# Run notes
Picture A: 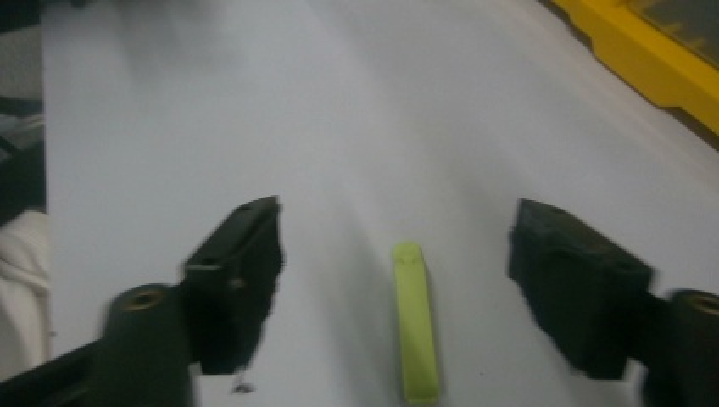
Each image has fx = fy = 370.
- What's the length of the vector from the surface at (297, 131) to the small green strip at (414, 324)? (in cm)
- 13.0 centimeters
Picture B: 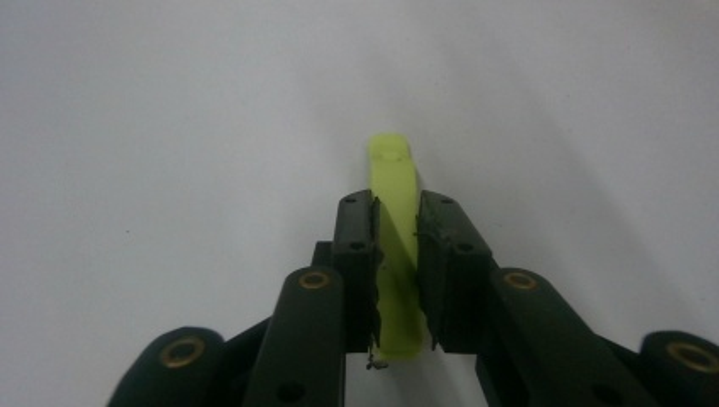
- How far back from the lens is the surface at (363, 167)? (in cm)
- 12.1 centimeters
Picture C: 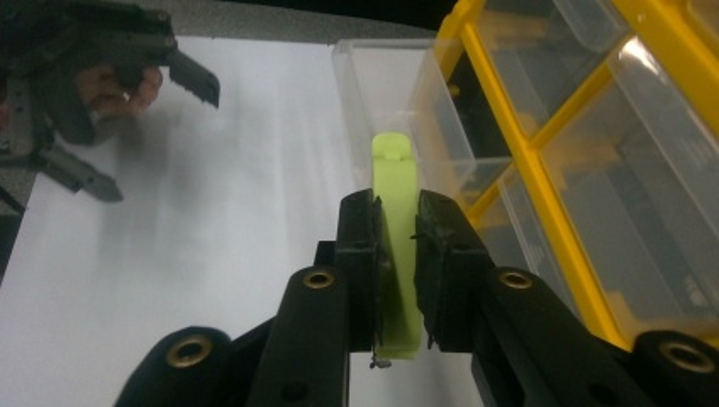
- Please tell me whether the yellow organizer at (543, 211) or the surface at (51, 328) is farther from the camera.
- The surface at (51, 328)
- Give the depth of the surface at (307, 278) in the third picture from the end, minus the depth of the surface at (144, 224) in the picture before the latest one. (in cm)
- 5.9 centimeters
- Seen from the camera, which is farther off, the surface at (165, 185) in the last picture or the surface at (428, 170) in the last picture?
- The surface at (165, 185) in the last picture
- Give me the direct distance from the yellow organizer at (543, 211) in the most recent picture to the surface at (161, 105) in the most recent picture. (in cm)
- 33.6 centimeters
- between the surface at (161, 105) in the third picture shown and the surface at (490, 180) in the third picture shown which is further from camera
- The surface at (161, 105) in the third picture shown
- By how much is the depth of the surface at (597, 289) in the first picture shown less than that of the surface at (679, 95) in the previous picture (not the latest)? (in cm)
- 6.0 centimeters
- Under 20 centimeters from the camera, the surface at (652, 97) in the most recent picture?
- Yes
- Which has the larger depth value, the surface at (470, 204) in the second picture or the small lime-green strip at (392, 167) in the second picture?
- The surface at (470, 204) in the second picture
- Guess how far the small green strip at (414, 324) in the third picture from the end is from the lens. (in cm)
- 15.1 centimeters
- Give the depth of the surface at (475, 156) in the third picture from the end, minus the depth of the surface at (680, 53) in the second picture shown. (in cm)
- 6.7 centimeters
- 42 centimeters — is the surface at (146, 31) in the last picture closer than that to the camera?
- Yes
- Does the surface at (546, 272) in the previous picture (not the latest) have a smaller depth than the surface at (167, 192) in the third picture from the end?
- Yes
